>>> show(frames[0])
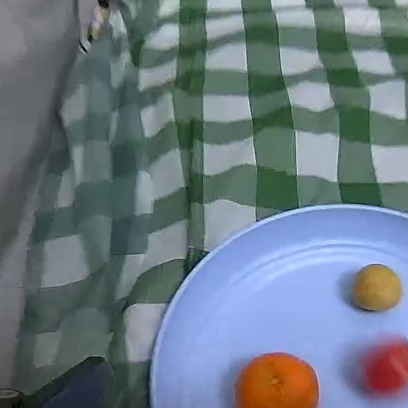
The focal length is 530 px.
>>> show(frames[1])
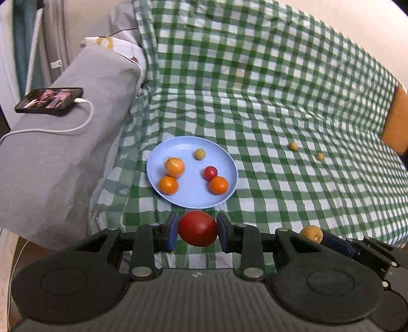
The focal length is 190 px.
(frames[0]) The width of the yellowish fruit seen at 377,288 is 2.6 centimeters.
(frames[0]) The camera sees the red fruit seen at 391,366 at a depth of 24.6 centimeters.
